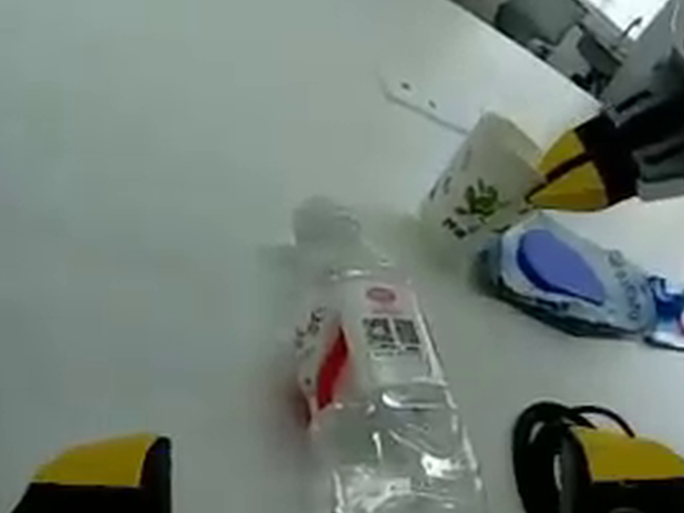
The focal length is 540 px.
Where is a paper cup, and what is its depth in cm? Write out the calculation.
Location: (478, 197)
Edges: (447, 247), (524, 136)
Size in pixels = sqrt((524 - 447)^2 + (247 - 136)^2) = 135 px
Actual size ≈ 8.8 cm
Distance from the camera = focal length * actual size / size in pixels = 540 * 8.8 / 135 = 35.2 cm
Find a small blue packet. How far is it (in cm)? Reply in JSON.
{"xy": [539, 266], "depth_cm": 41.9}
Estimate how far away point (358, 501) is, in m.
0.177
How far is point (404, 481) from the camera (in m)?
0.181
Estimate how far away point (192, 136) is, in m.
0.310
